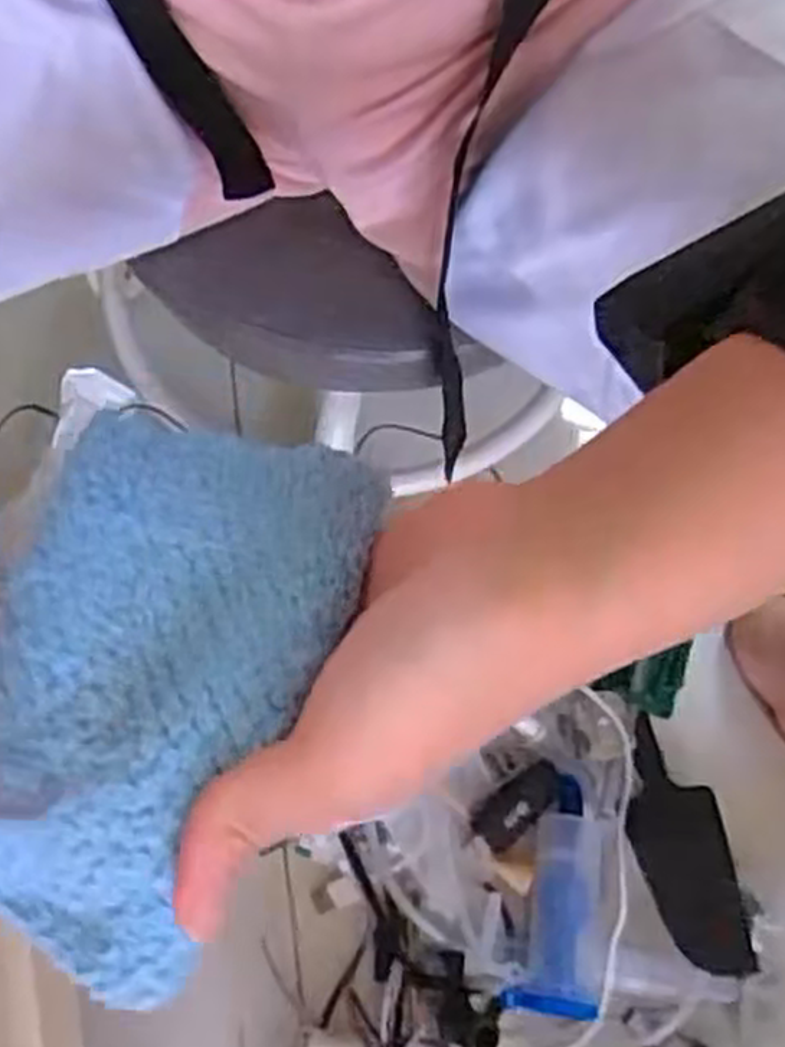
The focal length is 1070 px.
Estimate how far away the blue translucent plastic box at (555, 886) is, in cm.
58.9
